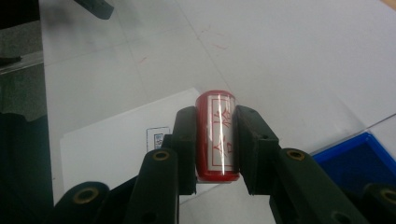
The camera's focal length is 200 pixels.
Q1. Based on this photo, what's the distance between pixel (212, 63) and pixel (251, 160)? (Unit: centimeters)
A1. 20cm.

Q2. How far off is pixel (257, 198) from the red cylinder stamp located at (215, 137)? (Unit: centimeters)
A2. 12cm.

Q3. Pixel (251, 160) or pixel (30, 44), farther from camera?
A3. Pixel (30, 44).

